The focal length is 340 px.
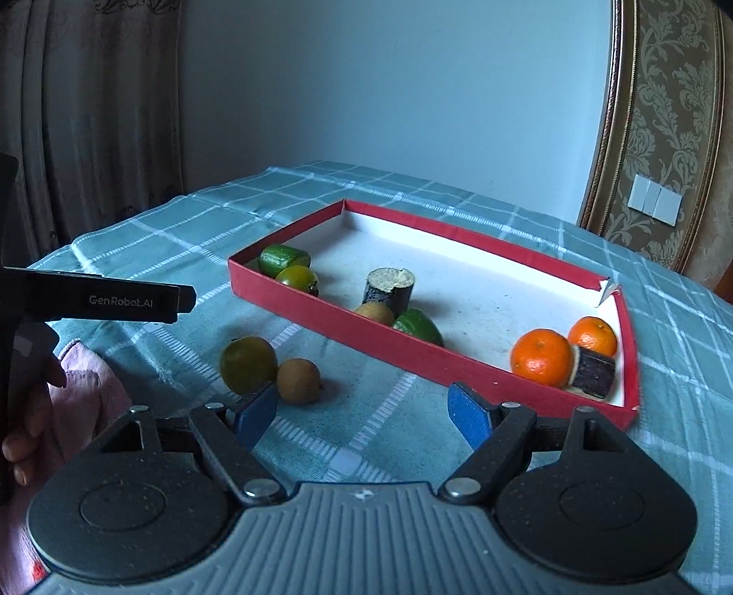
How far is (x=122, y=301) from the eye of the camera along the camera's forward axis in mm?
135

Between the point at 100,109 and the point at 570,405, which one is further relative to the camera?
the point at 100,109

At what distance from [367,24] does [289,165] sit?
473 mm

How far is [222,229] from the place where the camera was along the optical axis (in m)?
0.385

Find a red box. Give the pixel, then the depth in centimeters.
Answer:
(425, 352), 20.0 centimeters

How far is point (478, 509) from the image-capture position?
0.049 metres

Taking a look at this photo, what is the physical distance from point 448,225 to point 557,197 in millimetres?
627

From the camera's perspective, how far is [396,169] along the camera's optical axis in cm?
86.0

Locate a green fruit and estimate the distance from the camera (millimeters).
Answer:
(248,364), 180 millimeters

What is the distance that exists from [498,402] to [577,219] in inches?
28.89

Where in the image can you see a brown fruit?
[297,380]

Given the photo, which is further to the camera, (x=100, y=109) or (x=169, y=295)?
(x=100, y=109)

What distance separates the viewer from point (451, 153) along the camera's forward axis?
0.798 metres

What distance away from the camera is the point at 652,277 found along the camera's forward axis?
41.2cm

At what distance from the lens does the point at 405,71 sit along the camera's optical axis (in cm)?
71.5

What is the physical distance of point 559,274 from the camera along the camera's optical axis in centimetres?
31.2

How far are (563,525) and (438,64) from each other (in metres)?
0.917

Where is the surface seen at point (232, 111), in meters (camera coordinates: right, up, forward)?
(-0.398, 0.592, 0.872)

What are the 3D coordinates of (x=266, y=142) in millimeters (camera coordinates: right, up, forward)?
(-287, 485, 908)

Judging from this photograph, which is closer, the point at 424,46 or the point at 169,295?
the point at 169,295
